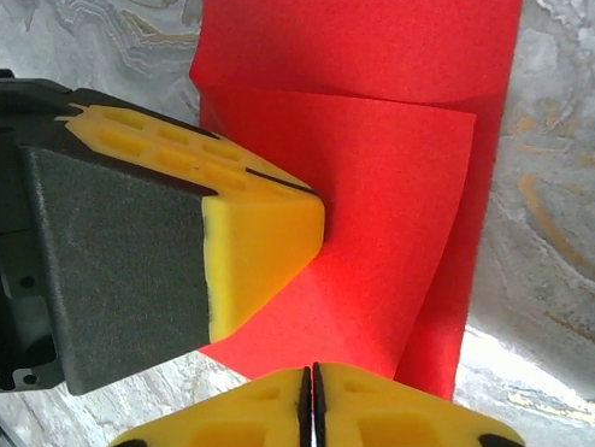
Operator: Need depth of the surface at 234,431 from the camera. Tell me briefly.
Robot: The surface at 234,431 sits about 2.9 inches away.
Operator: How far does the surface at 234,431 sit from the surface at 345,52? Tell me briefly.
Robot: roughly 3.5 inches
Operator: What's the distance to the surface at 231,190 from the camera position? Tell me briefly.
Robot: Estimated at 3.9 inches.
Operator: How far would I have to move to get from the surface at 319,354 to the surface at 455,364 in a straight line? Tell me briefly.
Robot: ~1.6 inches
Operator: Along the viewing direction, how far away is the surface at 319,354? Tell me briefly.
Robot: About 5.5 inches.
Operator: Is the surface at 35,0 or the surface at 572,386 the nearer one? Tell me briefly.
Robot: The surface at 572,386 is closest.
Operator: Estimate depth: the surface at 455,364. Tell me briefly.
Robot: About 4.5 inches.
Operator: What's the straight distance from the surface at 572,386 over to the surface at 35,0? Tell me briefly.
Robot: Just about 9.6 inches.
